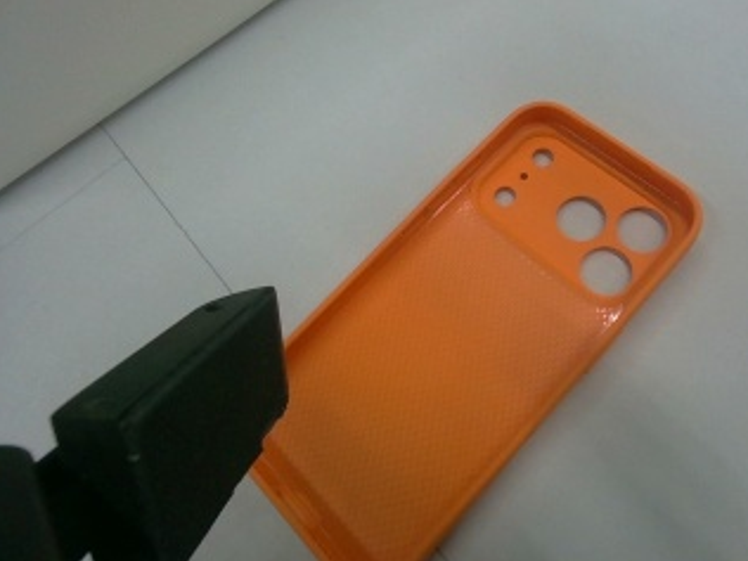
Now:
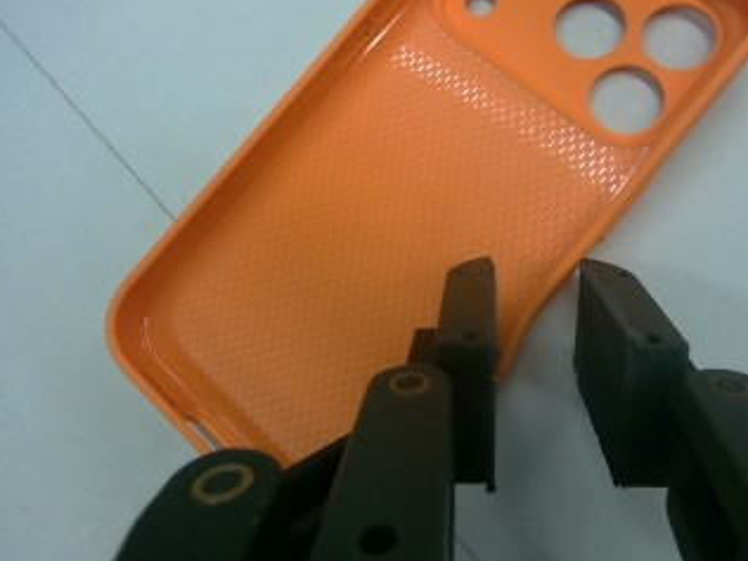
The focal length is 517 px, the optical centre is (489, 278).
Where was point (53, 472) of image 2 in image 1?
hidden
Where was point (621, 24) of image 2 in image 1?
[602, 218]
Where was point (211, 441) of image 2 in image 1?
[292, 513]
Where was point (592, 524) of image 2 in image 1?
out of view
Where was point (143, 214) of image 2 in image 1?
hidden
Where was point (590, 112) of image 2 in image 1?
[580, 278]
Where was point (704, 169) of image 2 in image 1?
[660, 322]
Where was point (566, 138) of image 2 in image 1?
[564, 295]
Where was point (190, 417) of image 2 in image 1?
[279, 493]
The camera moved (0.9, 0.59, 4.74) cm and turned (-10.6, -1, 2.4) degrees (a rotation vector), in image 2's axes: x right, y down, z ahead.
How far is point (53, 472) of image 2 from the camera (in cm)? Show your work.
Match in image 1: hidden, so can't triangulate
Estimated depth ≈ 12.1 cm
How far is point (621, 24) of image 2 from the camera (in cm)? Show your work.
Match in image 1: (602, 218)
Lens distortion: small
Without the rotation = (602, 218) rotated by (10.6, 1, -2.4) degrees = (612, 112)
Disparity in y = 112 − 24 = 88 px
Pixels from centre = 112 − 278 = -166 px
Depth = (focal length × move down − pixels from centre × move ahead) ÷ disparity = (517 × 0.59 − (-166) × 4.74) ÷ 88 = (305.03 − (-786.84)) ÷ 88 = 1091.87 ÷ 88 = 12.4 cm
